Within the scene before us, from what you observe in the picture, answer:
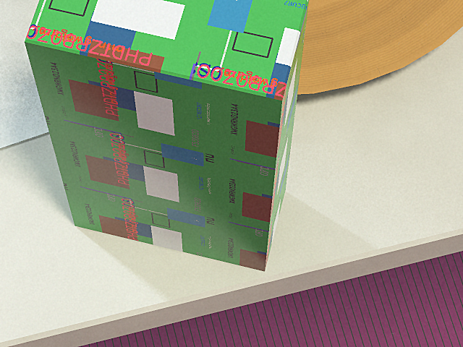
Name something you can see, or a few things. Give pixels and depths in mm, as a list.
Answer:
- box (173, 117): 453 mm

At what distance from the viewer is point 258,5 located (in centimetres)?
43.4

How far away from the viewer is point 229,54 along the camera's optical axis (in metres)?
0.427

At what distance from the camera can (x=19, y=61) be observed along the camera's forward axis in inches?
24.17

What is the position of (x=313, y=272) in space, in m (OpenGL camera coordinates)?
(0.036, -0.044, -0.580)

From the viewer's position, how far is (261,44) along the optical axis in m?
0.428

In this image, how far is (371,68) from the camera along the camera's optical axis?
591 millimetres

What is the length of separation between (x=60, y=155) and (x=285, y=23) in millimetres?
123

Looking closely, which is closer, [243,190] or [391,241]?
[243,190]

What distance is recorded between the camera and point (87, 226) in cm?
57.8

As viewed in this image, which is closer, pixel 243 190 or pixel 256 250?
pixel 243 190

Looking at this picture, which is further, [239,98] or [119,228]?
[119,228]

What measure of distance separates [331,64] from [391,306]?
2.837ft

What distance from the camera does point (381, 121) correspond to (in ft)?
1.983

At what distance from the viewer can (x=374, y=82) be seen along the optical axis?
2.010 ft

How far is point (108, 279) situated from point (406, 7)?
0.619 ft

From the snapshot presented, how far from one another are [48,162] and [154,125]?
144 mm

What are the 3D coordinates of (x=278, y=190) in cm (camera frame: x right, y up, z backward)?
(1.9, -0.7, -52.6)
